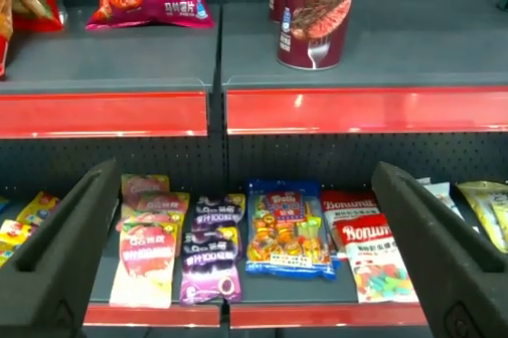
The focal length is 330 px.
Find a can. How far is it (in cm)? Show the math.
Pixel: (315, 23)
Edges: (279, 28), (344, 37)
Apparent size = sqrt((344 - 279)^2 + (37 - 28)^2) = 66 px
True size: about 6.1 cm
Depth = focal length * true size / apparent size = 330 * 6.1 / 66 = 30.5 cm
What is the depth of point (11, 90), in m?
0.305
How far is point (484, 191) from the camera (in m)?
0.753
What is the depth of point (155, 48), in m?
0.377
